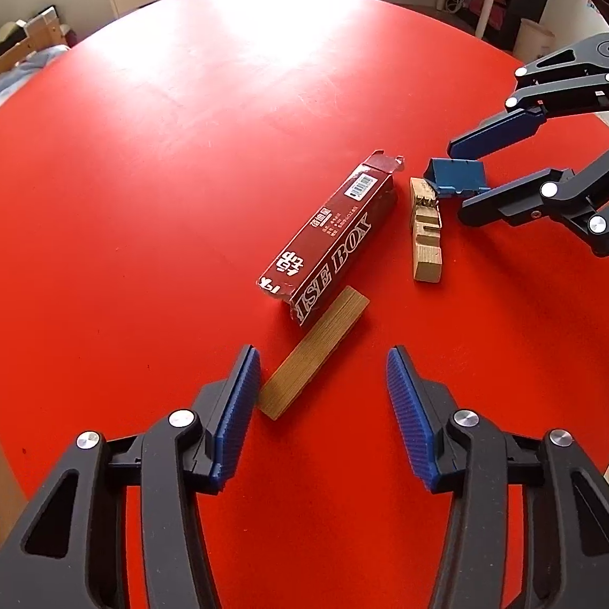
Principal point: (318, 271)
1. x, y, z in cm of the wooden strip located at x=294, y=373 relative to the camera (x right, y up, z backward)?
-1.1, -3.6, -11.7
